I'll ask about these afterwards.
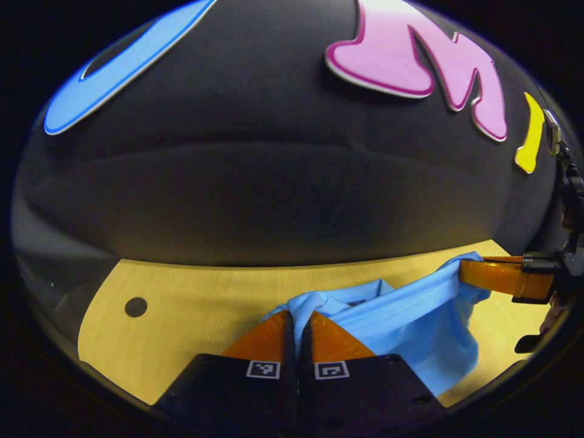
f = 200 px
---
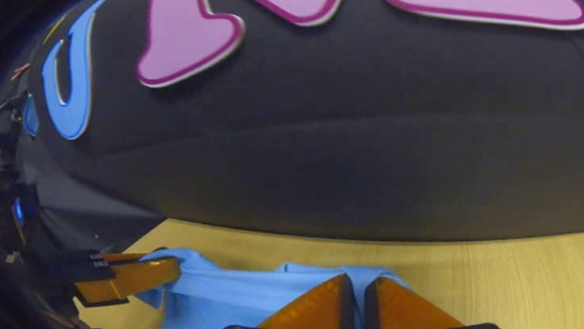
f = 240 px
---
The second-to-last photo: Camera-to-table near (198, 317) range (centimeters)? 23.0 centimeters
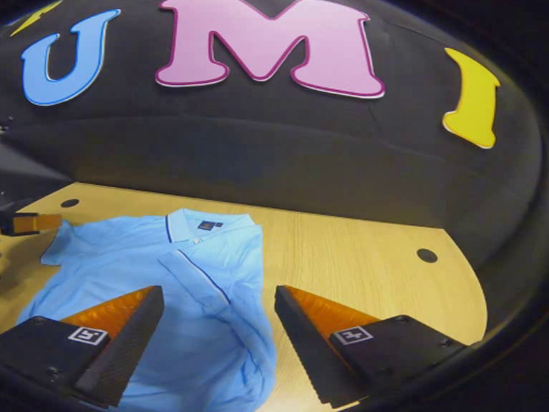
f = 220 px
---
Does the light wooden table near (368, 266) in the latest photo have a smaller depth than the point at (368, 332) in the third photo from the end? No
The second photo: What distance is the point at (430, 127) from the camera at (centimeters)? 16.5 centimeters
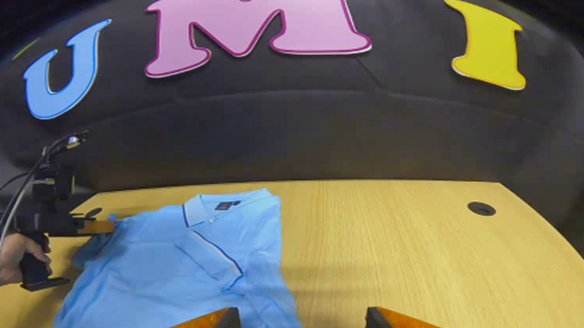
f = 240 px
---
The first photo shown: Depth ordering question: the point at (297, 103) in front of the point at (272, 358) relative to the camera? No
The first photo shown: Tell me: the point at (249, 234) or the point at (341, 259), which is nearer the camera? The point at (249, 234)
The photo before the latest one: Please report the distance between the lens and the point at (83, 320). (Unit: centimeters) 5.8 centimeters
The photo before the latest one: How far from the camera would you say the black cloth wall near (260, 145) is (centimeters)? 39.0 centimeters
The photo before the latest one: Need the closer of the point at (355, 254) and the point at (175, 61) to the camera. The point at (175, 61)
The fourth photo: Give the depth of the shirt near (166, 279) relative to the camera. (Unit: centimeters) 25.9 centimeters
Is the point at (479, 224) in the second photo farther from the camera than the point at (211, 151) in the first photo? Yes
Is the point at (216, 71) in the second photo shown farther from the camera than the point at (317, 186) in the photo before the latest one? No
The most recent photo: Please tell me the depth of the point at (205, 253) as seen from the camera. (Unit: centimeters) 30.1 centimeters
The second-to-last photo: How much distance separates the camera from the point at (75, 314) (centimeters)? 5.9 centimeters
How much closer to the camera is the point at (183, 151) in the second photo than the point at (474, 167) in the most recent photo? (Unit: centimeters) 14.9 centimeters
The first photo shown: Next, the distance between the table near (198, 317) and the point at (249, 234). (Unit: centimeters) 16.5 centimeters
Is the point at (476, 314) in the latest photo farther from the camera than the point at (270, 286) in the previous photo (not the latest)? No
